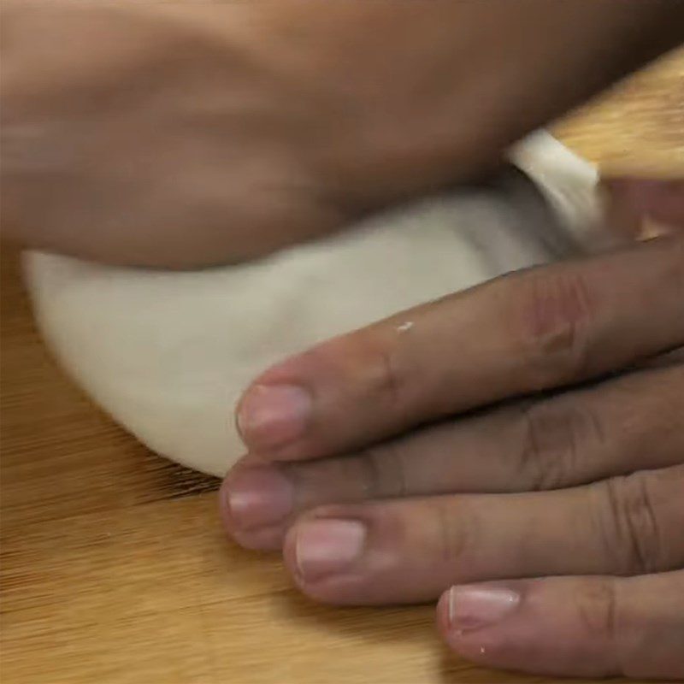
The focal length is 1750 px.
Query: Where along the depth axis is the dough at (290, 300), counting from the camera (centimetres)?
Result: 28.9
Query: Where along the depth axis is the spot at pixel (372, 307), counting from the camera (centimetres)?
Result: 29.4
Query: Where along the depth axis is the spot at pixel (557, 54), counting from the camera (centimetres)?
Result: 28.8
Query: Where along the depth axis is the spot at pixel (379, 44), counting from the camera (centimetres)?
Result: 28.0
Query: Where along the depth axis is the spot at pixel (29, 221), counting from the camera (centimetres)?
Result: 28.5
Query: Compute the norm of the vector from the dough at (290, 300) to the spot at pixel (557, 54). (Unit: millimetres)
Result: 60
